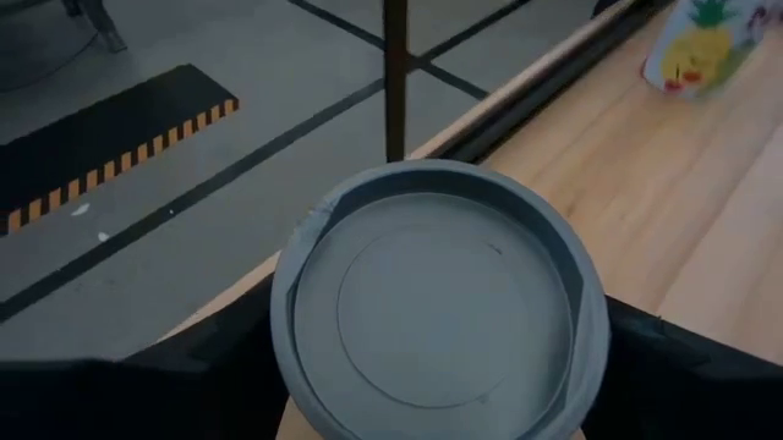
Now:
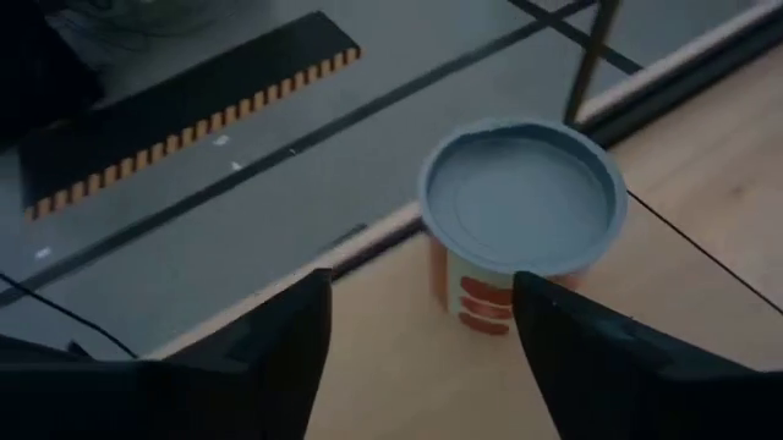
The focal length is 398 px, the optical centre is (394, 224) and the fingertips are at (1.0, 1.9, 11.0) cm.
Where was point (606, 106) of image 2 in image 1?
[458, 131]
